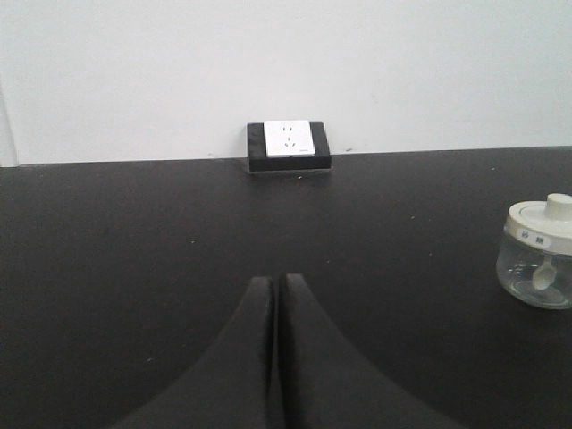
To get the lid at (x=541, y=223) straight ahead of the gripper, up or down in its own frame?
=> Down.
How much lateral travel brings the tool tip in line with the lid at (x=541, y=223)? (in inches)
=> Right by 9.4 in.
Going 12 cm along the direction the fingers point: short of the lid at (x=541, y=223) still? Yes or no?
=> Yes.
